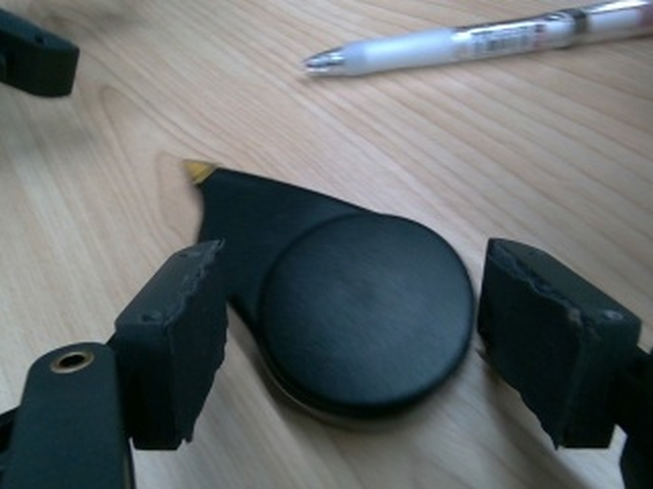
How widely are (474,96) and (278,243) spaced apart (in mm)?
89

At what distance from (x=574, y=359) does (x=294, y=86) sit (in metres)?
0.137

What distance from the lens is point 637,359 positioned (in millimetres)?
64

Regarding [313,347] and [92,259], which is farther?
[92,259]

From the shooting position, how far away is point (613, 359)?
0.063 m

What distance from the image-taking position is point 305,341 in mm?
89

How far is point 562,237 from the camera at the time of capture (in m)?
0.117

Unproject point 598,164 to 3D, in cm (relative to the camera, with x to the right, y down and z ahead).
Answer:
(7.7, -2.3, 12.7)

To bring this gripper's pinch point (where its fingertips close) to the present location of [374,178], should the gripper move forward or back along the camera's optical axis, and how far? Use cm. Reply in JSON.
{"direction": "forward", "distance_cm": 2.5}

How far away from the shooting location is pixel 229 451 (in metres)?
0.101

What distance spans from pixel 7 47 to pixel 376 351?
152 millimetres

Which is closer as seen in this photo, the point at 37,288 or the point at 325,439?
the point at 325,439

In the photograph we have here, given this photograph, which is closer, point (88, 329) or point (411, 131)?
point (88, 329)

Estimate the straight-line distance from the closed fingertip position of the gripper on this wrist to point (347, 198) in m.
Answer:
0.032

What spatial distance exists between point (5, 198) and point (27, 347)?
0.068 meters

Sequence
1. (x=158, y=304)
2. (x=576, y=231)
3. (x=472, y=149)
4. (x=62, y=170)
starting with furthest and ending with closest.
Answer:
(x=62, y=170)
(x=472, y=149)
(x=576, y=231)
(x=158, y=304)

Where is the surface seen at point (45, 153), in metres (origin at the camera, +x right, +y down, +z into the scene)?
(-0.111, -0.036, 0.171)

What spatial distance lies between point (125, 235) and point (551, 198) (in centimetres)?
12.9

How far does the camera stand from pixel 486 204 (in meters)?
0.126

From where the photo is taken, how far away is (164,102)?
17.6 cm

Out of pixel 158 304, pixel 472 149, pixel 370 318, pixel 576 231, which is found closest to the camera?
pixel 158 304

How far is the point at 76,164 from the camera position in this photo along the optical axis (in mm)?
165

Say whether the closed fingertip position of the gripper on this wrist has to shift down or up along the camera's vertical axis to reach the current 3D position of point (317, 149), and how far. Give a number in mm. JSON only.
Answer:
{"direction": "up", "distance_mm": 40}

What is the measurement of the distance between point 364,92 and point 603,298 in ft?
0.376

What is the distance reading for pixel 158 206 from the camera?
0.146 m

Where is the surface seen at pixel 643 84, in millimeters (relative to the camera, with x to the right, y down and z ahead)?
(99, -50, 140)

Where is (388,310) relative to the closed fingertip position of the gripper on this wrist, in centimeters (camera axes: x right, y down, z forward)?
(0.6, 0.5, -2.3)
